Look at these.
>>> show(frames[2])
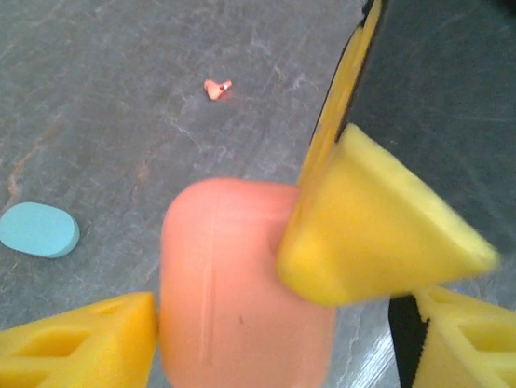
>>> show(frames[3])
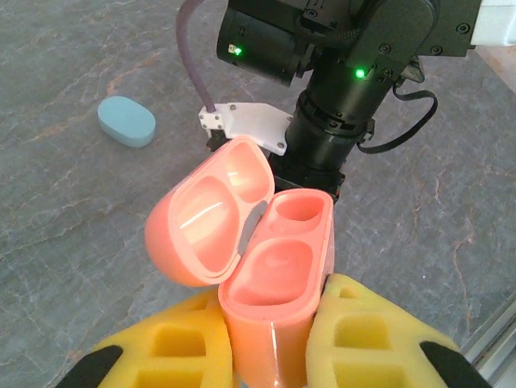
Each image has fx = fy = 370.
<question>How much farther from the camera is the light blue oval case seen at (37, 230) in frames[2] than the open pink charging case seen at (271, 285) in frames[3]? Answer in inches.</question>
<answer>9 inches</answer>
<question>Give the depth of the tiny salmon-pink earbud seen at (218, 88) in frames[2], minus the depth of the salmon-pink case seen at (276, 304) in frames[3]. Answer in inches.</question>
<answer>13 inches</answer>
